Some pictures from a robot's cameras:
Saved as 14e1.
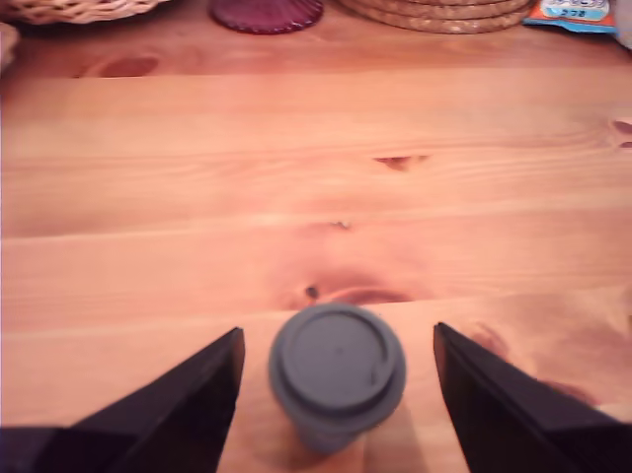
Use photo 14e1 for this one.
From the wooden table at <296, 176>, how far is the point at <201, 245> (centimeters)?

6.4

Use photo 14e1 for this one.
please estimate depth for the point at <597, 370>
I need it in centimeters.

15.9

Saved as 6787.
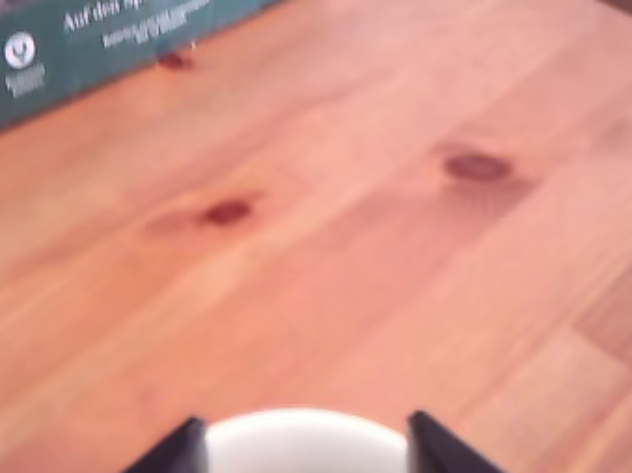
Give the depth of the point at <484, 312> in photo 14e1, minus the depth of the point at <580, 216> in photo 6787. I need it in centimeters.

-17.3

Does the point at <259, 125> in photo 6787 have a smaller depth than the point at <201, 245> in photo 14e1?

No.

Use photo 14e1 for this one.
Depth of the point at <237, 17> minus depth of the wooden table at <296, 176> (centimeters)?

13.2

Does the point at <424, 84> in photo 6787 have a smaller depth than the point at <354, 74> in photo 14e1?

No.

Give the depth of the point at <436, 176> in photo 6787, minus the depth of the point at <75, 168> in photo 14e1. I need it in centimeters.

12.4

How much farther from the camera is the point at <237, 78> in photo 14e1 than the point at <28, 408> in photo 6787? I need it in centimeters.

4.5

